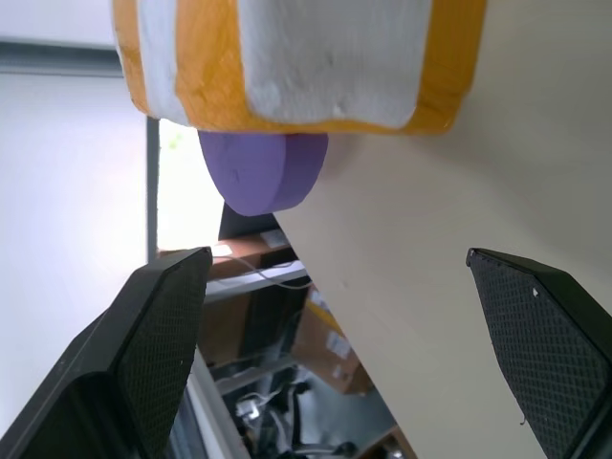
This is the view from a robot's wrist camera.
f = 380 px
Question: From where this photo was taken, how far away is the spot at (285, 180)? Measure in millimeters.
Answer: Somewhere near 179 mm.

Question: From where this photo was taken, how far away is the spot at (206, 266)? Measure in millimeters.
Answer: Somewhere near 98 mm.

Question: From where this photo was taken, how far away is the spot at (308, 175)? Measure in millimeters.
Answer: Somewhere near 187 mm.

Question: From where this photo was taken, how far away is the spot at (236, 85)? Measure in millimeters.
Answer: Somewhere near 110 mm.

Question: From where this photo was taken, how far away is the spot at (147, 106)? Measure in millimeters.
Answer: Somewhere near 180 mm.

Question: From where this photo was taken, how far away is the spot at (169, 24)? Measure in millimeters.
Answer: Somewhere near 135 mm.

